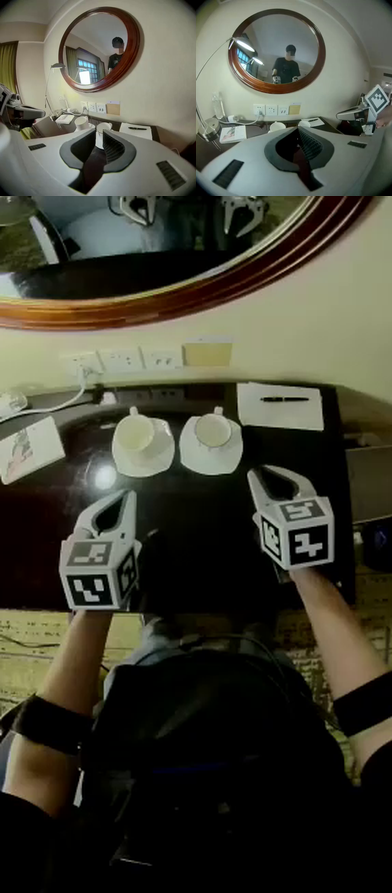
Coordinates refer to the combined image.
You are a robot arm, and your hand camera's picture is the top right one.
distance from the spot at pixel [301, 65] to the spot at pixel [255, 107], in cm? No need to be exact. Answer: 48
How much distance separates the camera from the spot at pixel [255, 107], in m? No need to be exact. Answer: 0.39
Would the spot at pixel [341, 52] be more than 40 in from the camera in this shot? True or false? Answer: False
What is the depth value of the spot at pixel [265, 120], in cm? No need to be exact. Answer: 45
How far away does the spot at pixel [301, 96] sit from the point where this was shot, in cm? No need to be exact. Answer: 49
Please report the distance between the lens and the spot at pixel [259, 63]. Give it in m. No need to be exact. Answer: 0.32
